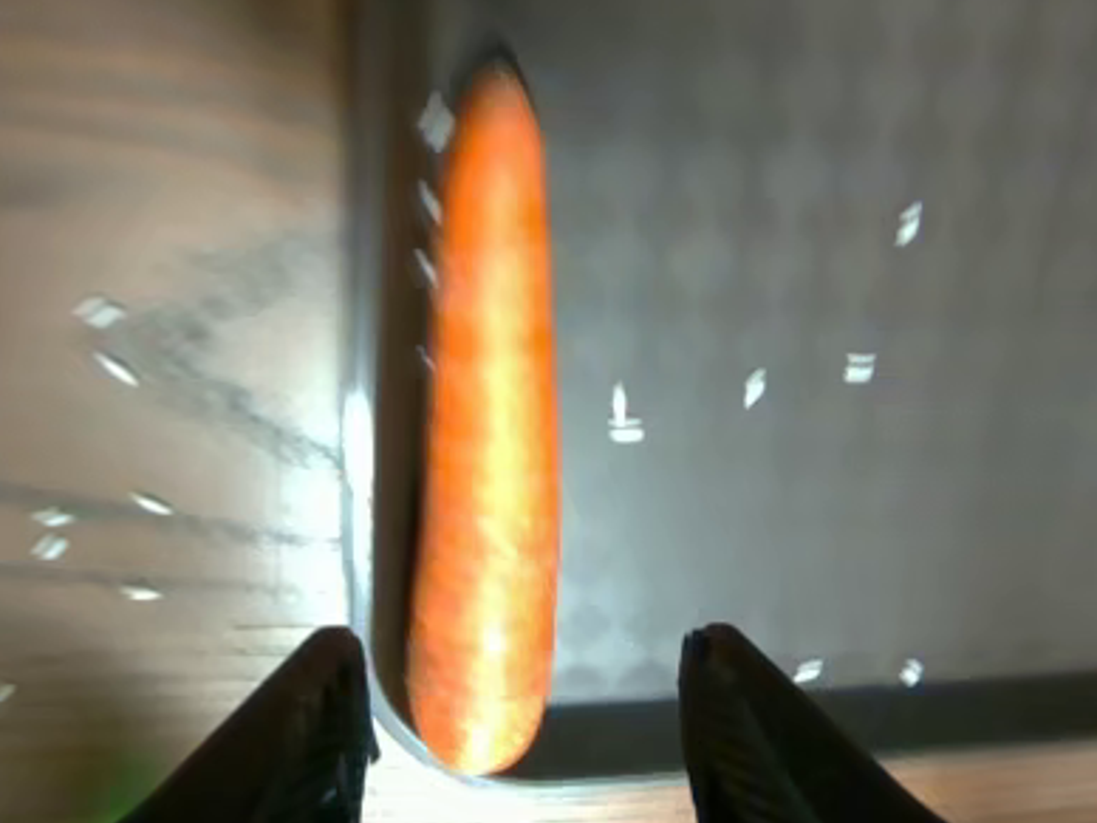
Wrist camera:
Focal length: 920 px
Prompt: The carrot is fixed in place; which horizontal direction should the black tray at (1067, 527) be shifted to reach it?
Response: left

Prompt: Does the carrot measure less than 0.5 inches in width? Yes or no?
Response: No

